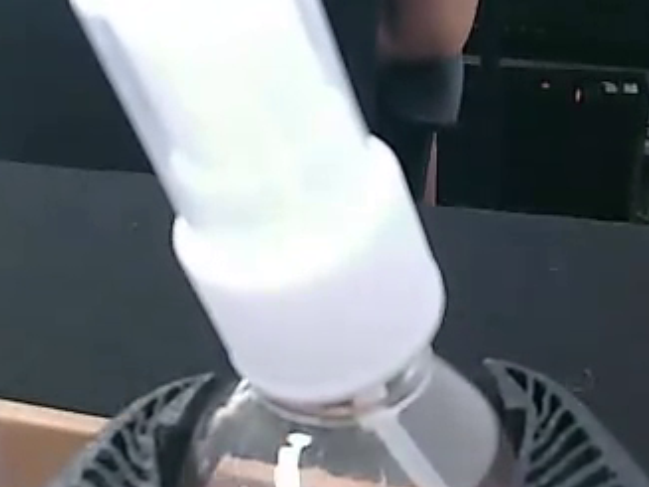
| depth margin pixel <80, 191> over pixel <78, 410> | 10.5 centimetres |
| foreground pick, pixel <630, 10> vs pixel <68, 279> | pixel <68, 279> |
| pixel <586, 364>-pixel <40, 243> closer to camera | pixel <586, 364> |
| pixel <145, 289> depth from viewpoint | 30.5 centimetres |
| measured distance pixel <80, 191> to pixel <40, 243> | 3.7 centimetres |
